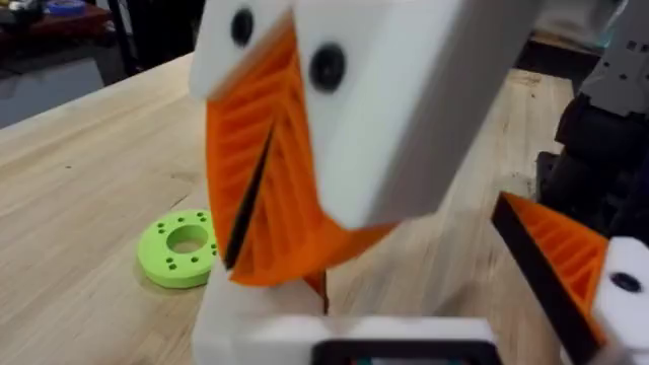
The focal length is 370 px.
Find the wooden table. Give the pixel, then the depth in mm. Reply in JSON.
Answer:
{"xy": [81, 193], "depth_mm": 426}

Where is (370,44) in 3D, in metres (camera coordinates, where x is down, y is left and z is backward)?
(-0.031, -0.011, -0.081)

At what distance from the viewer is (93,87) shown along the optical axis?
1.442m

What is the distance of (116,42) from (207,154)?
3.016 m

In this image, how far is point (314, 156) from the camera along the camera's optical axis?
9.5cm

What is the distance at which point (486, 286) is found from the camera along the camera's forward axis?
0.358m

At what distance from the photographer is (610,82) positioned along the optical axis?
345mm

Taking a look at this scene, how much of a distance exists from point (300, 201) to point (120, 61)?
9.780ft

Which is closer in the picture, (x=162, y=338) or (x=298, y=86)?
(x=298, y=86)

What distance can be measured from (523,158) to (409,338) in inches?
21.28

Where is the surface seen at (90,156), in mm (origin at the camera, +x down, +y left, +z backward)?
(-39, 302, -483)

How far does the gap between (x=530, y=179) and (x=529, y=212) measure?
40.5cm

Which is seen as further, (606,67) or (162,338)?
(606,67)

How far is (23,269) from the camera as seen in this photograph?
1.108 ft

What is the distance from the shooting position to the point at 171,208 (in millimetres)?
416

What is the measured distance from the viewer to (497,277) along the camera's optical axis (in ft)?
1.209

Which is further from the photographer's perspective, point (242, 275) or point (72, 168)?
point (72, 168)

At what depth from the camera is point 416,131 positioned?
0.080m
